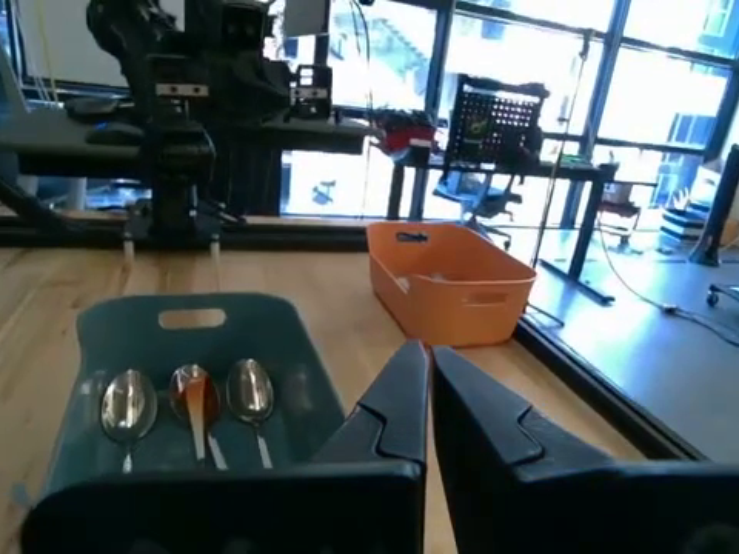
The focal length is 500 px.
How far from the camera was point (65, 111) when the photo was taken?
1.319 m

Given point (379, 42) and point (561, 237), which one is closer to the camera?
point (379, 42)

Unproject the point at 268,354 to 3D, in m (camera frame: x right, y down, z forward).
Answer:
(-0.078, 0.061, 0.394)

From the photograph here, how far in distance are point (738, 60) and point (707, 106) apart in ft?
1.501

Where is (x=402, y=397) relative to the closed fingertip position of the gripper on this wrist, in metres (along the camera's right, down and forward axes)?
(-0.010, 0.000, -0.032)

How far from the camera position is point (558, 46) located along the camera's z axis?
3753 mm

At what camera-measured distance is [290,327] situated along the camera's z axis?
1.225 feet

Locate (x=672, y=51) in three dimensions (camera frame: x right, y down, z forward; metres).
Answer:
(2.574, -1.919, 4.103)

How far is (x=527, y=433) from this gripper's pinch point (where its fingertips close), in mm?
44

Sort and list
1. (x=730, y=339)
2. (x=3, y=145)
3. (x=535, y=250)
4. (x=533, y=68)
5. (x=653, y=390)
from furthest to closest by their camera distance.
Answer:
(x=533, y=68) > (x=535, y=250) > (x=730, y=339) > (x=653, y=390) > (x=3, y=145)

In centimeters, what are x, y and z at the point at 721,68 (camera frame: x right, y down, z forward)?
(313.3, -185.8, 427.1)

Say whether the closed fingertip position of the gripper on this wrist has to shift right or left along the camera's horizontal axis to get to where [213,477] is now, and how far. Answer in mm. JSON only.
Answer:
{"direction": "left", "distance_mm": 26}

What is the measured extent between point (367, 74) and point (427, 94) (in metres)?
0.501

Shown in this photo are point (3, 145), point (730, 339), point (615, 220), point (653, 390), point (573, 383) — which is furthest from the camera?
point (615, 220)

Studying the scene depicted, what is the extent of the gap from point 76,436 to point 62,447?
0.087ft

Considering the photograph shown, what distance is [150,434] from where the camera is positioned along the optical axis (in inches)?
13.46

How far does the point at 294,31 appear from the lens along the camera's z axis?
4.067ft

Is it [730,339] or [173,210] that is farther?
[730,339]

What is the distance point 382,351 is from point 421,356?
1.315 feet

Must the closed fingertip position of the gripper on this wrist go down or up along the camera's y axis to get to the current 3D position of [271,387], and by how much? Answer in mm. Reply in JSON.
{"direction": "down", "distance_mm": 65}

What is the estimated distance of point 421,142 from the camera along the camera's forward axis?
2.502 m

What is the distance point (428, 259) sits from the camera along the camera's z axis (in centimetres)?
66.8

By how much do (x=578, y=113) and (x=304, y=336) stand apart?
4343mm

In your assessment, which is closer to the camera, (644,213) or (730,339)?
(730,339)

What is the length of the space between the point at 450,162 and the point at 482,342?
1.995 m

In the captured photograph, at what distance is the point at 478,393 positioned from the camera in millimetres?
78

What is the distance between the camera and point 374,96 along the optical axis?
3.542m
